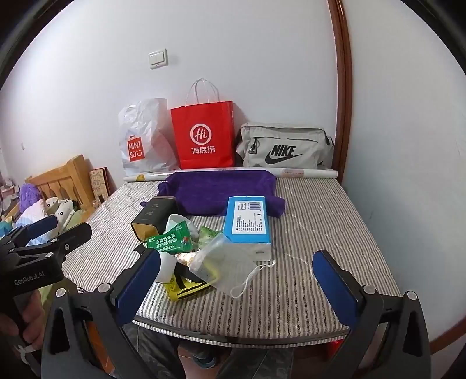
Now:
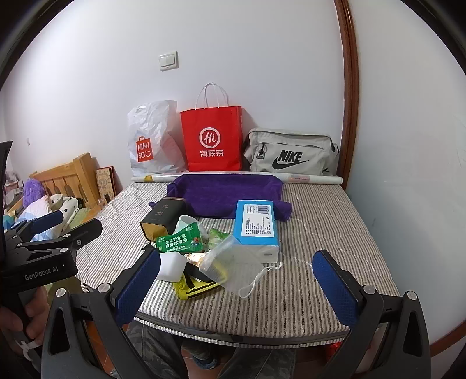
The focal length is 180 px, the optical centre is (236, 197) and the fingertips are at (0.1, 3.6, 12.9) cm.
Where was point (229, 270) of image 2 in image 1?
[220, 270]
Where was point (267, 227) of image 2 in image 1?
[259, 224]
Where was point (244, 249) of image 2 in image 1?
[235, 247]
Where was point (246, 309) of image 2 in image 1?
[239, 310]
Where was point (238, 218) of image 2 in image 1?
[229, 216]
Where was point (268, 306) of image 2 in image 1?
[261, 306]
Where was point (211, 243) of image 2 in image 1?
[201, 242]
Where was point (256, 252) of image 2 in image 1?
[248, 250]
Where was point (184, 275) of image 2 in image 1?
[174, 276]
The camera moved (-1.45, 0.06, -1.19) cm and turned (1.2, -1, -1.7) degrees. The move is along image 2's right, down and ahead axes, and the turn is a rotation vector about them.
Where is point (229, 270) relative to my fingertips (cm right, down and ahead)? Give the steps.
Match in image 1: (220, 270)
Lens distortion: small
Without the rotation = (220, 270) rotated by (-1.2, 1, 1.7) degrees = (221, 274)
Disparity in x = 221 - 229 = -8 px, too small to triangulate
Depth by eye: about 33.2 cm
Right of the camera: about -1.5 cm
Down from the camera: about 14.2 cm
From the fingertips = (right, down, depth) - fingertips = (-1.5, 14.2, 33.2) - (0.1, 3.6, 12.9) = (-1.6, 10.6, 20.3) cm
Would the fingertips close on that exact spot? no
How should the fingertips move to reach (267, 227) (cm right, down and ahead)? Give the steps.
Match in image 1: (259, 224)
Lens distortion: small
Without the rotation = (259, 224) rotated by (-1.2, 1, 1.7) degrees = (261, 229)
Disparity in x = 261 - 267 = -6 px, too small to triangulate
Depth by eye: about 36.1 cm
Right of the camera = (x - centre x) * depth / focal length = (267 - 236) * 36.1 / 180 = 6.2 cm
Down from the camera = (y - centre y) * depth / focal length = (227 - 197) * 36.1 / 180 = 6.0 cm
From the fingertips = (right, down, depth) - fingertips = (6.2, 6.0, 36.1) - (0.1, 3.6, 12.9) = (6.1, 2.4, 23.2) cm
Would the fingertips close on that exact spot? no
